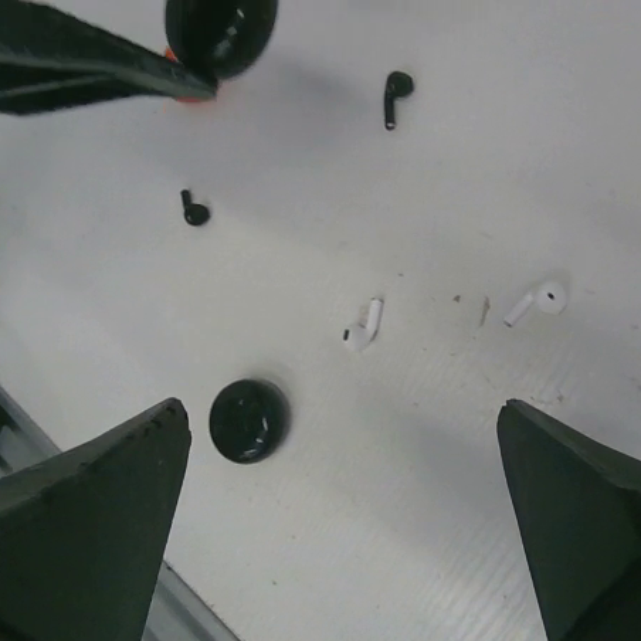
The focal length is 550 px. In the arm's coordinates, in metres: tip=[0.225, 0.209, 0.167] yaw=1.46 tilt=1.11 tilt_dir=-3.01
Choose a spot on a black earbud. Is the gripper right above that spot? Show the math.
Black earbud: at (399, 85)
Going straight down, the gripper lands at: (470, 423)
Gap right in the picture ≈ -0.033 m
Gap up in the picture ≈ 0.194 m
Picture right, in the arm's axes = (cos(yaw), sin(yaw)) = (cos(1.46), sin(1.46)) = (0.111, 0.994)
Picture up, in the arm's axes = (-sin(yaw), cos(yaw)) = (-0.994, 0.111)
Move = gap right × picture right + gap up × picture up = -0.033 × (0.111, 0.994) + 0.194 × (-0.994, 0.111) = (-0.196, -0.011) m
Target = tip + move = (0.225, 0.209) + (-0.196, -0.011) = (0.029, 0.198) m
Distance to move = √((-0.196)² + (-0.011)²) = 0.196 m
Lined up (within 0.02 m)? 0.196 ≥ 0.02, so no
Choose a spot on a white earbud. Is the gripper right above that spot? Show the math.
White earbud: at (358, 336)
Going straight down, the gripper lands at: (470, 423)
Gap right in the picture ≈ -0.058 m
Gap up in the picture ≈ 0.048 m
Picture right, in the arm's axes = (cos(yaw), sin(yaw)) = (cos(1.46), sin(1.46)) = (0.111, 0.994)
Picture up, in the arm's axes = (-sin(yaw), cos(yaw)) = (-0.994, 0.111)
Move = gap right × picture right + gap up × picture up = -0.058 × (0.111, 0.994) + 0.048 × (-0.994, 0.111) = (-0.054, -0.052) m
Target = tip + move = (0.225, 0.209) + (-0.054, -0.052) = (0.171, 0.157) m
Distance to move = √((-0.054)² + (-0.052)²) = 0.075 m
Lined up (within 0.02 m)? 0.075 ≥ 0.02, so no
